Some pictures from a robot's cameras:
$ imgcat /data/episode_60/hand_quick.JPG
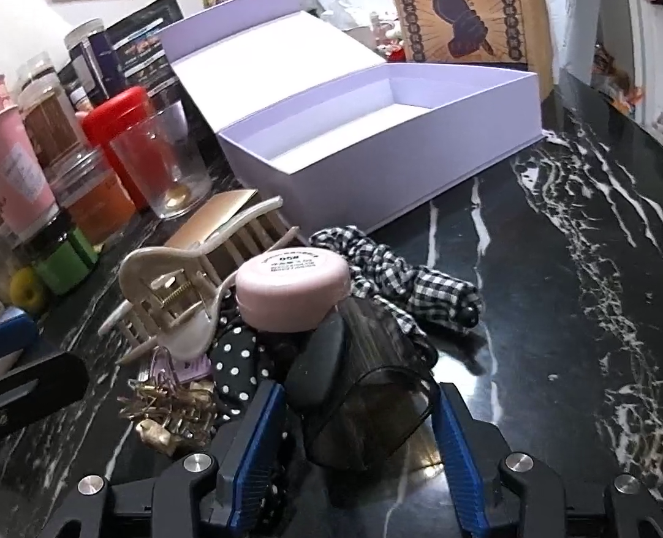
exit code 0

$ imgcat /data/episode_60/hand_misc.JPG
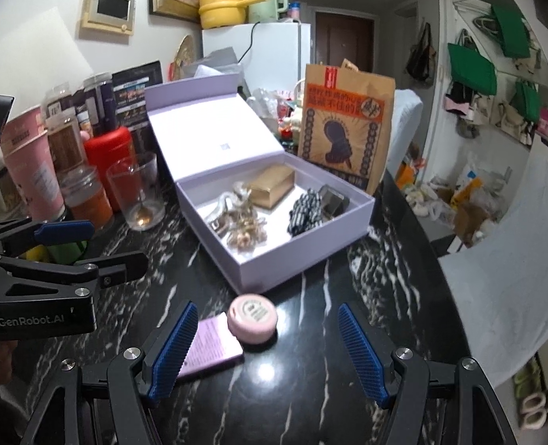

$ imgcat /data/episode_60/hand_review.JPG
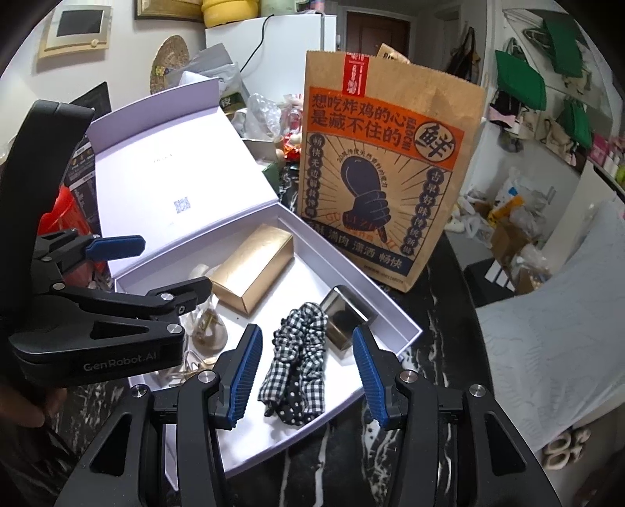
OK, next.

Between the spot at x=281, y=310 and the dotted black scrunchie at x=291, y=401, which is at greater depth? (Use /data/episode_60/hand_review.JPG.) the spot at x=281, y=310
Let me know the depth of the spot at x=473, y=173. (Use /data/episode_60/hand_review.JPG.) 145.7 centimetres
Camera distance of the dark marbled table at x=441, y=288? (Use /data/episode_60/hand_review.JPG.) 26.9 centimetres
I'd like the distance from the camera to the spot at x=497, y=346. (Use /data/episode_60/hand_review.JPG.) 45.4 centimetres
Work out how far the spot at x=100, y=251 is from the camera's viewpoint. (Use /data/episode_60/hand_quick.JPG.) 38.4 centimetres
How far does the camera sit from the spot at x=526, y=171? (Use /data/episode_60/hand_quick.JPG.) 23.6 centimetres
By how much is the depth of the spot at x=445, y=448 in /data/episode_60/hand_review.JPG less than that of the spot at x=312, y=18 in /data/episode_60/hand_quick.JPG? 33.1 centimetres
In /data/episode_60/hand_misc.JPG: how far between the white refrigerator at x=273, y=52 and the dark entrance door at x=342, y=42 299.9 centimetres
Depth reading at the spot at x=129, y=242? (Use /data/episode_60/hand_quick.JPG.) 38.0 centimetres
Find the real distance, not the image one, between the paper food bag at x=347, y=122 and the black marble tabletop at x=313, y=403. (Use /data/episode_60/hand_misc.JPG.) 39.3 centimetres
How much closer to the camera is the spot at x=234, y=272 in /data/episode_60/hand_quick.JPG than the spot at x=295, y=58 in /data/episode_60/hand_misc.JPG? 76.8 centimetres
